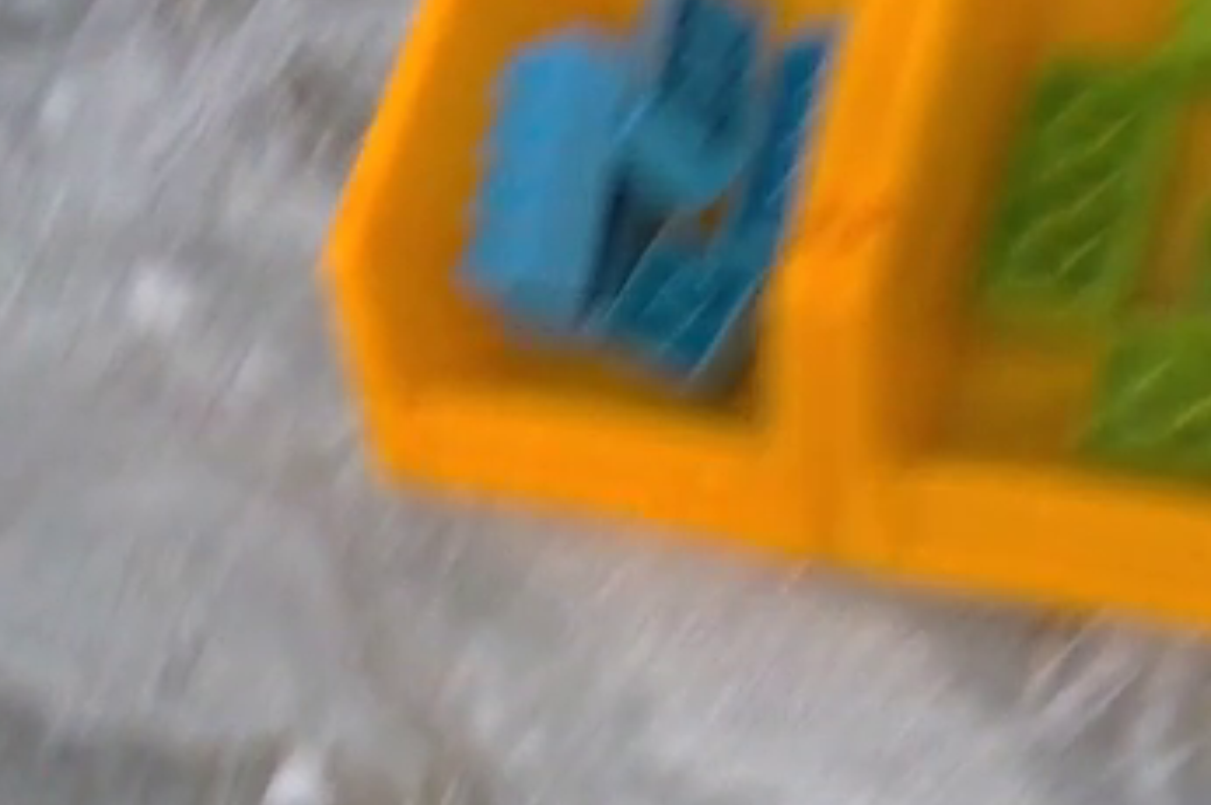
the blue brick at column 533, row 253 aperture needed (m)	0.032
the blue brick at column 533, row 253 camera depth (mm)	331
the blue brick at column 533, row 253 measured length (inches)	2.8
